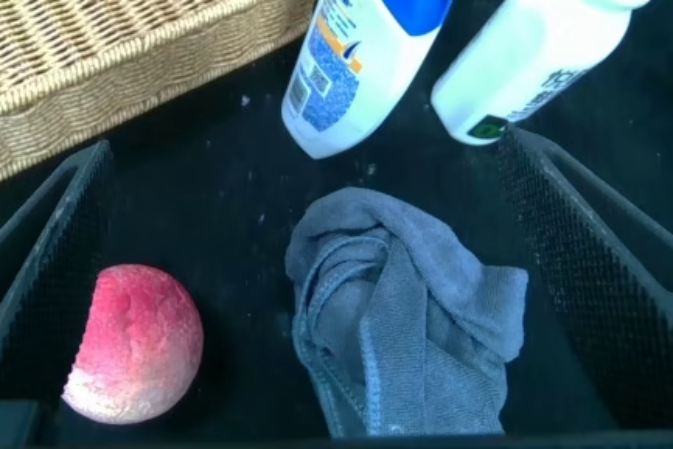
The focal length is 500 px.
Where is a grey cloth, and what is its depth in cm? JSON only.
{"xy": [407, 322], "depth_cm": 21.5}
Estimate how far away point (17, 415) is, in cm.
5.6
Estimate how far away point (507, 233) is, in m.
0.315
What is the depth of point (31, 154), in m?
0.273
